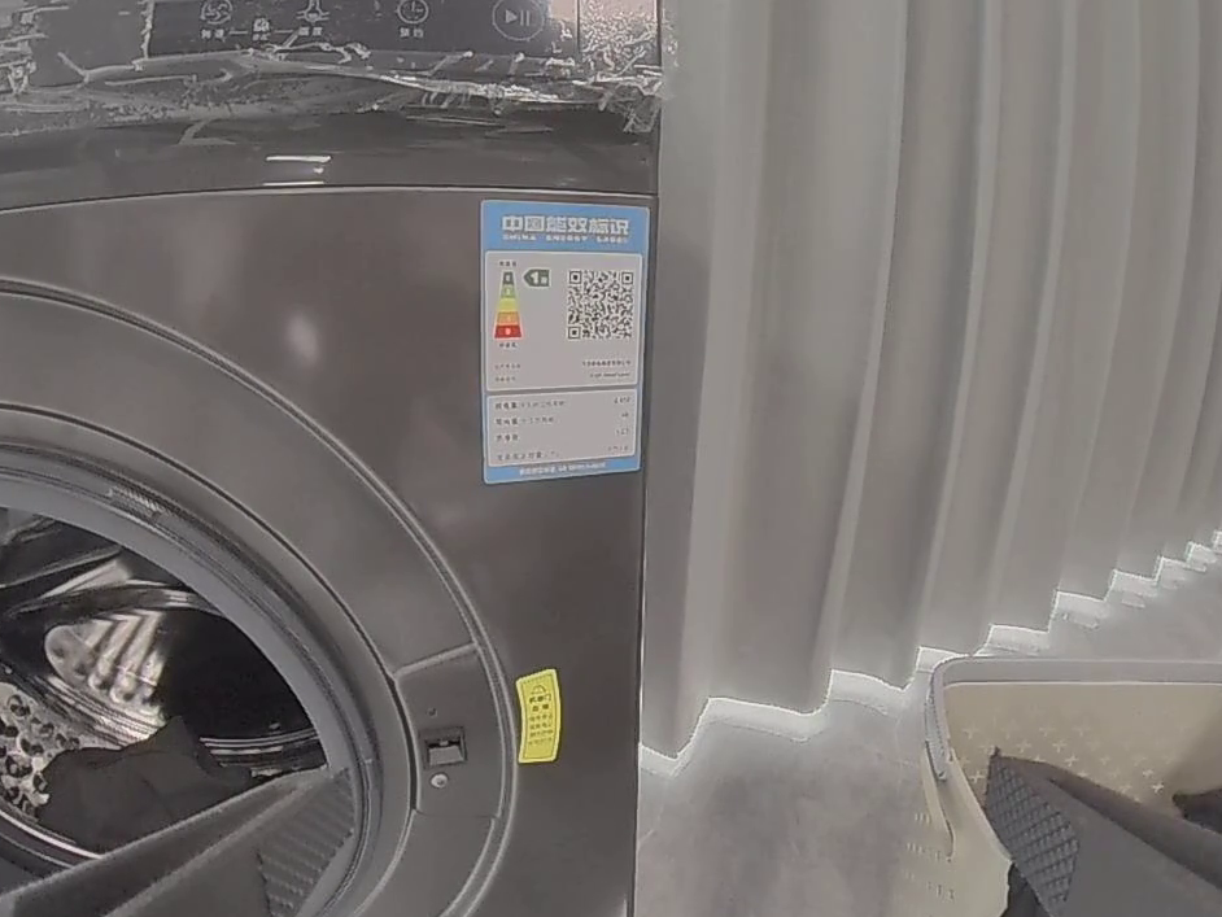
The physical width of the blue-and-white label comes out to 6 cm.
The object referred to as the blue-and-white label is roughly 11 cm long.
When the small yellow sticker and the washing machine are compared by distance to the camera, the closer is the washing machine.
